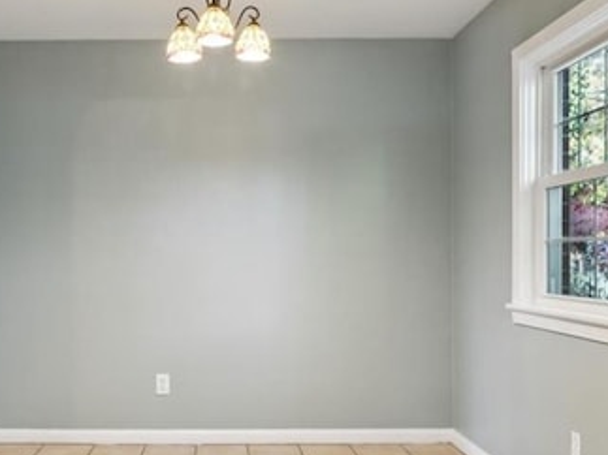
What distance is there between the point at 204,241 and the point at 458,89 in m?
1.76

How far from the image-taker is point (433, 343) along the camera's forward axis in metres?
4.12

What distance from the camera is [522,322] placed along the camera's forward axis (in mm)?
3202

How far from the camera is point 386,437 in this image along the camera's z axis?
13.3 ft

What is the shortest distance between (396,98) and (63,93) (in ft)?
6.64

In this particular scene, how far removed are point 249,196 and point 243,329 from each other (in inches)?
31.9

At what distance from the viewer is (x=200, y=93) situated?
3997 millimetres

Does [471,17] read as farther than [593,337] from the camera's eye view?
Yes

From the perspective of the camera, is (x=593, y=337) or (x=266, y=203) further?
(x=266, y=203)

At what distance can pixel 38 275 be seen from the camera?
3.84 m

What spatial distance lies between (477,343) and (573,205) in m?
1.09

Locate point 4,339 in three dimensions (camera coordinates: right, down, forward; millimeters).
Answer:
(-1814, 678, 3804)

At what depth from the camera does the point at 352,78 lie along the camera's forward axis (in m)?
4.13

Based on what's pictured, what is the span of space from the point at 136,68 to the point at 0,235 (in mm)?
1307

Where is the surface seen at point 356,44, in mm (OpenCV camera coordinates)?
(305, -1109, 4146)

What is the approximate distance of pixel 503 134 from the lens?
3463 mm

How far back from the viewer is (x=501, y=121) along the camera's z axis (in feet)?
11.5

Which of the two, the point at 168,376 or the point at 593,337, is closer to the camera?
the point at 593,337

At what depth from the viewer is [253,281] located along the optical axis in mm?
3995

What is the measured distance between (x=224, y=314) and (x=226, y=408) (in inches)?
22.6

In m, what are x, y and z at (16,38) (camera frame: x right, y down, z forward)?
(-1.73, -1.14, 3.87)
